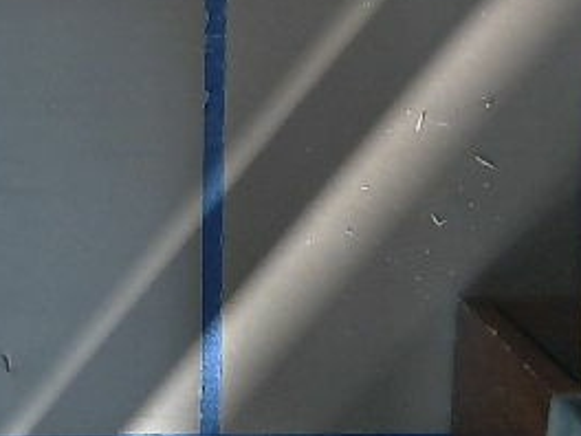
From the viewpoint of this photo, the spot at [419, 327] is 52.3 cm away.
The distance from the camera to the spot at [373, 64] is 48.8 cm.
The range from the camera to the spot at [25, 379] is 50.3 cm.
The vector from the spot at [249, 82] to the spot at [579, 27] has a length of 15.6 cm.
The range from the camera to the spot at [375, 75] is 48.9 cm.
